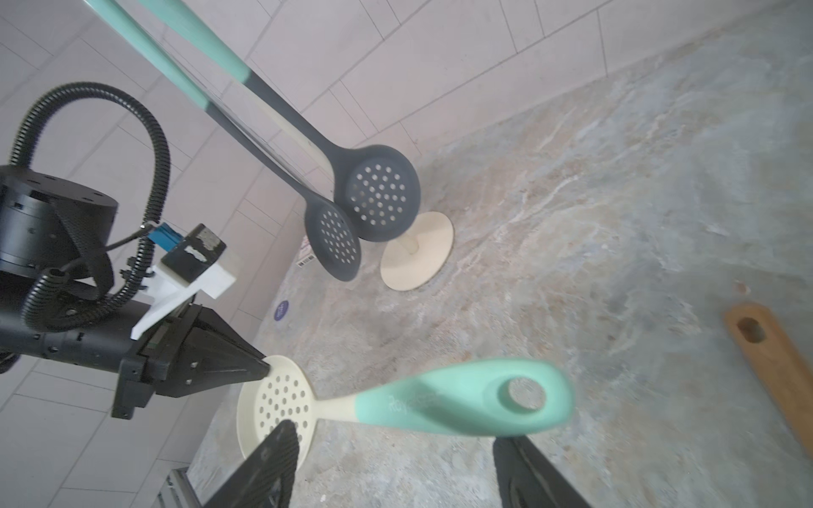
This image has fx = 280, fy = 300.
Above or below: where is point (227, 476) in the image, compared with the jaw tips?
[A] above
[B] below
B
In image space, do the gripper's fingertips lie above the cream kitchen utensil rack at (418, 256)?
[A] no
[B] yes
A
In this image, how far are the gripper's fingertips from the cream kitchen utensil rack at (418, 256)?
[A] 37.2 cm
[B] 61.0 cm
A
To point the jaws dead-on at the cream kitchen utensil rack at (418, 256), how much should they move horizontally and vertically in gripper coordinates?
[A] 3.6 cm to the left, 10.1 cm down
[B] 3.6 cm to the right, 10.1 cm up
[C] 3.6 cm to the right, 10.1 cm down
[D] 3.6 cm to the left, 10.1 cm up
C
